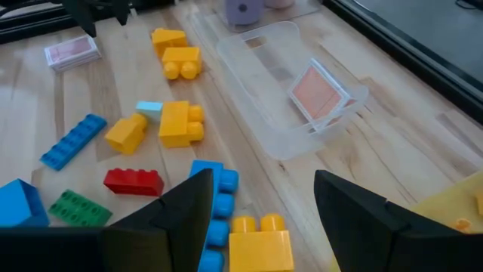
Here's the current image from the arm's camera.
Operator: Looking at the gripper, is the pink card at pixel (321, 94) off to its left or its right?
Robot: right
Operator: how far till the fingertips are even with the pink card at pixel (321, 94)
Robot: about 24.8 centimetres
